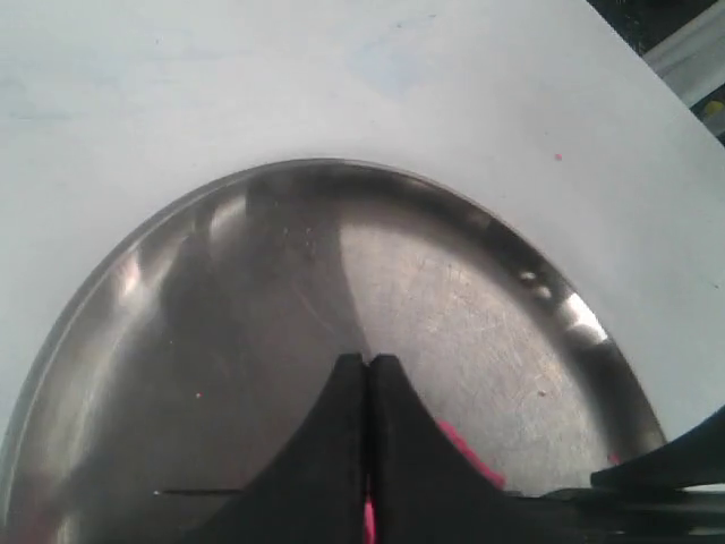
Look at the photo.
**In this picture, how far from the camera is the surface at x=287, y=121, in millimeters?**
262 millimeters

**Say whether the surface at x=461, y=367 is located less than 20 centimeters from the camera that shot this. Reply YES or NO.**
NO

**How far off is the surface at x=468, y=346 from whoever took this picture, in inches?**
9.6 inches

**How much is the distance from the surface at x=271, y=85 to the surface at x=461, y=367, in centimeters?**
15.9 centimeters

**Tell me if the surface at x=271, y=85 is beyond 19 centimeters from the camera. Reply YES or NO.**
YES

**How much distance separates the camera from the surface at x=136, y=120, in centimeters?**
22.7 centimeters

